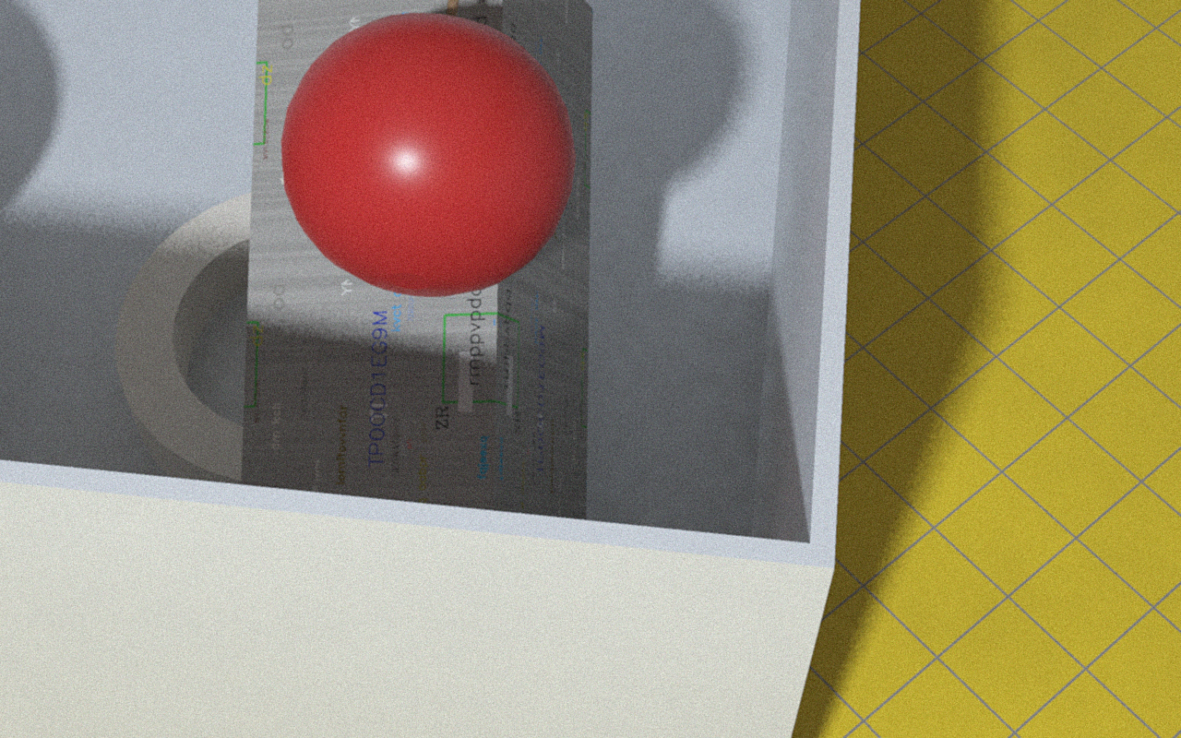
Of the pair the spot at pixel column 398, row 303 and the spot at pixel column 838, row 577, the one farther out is the spot at pixel column 838, row 577.
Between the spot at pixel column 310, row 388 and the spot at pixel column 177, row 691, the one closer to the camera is the spot at pixel column 177, row 691.
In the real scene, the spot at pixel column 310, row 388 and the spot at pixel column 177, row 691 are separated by 0.096 meters, point to point.
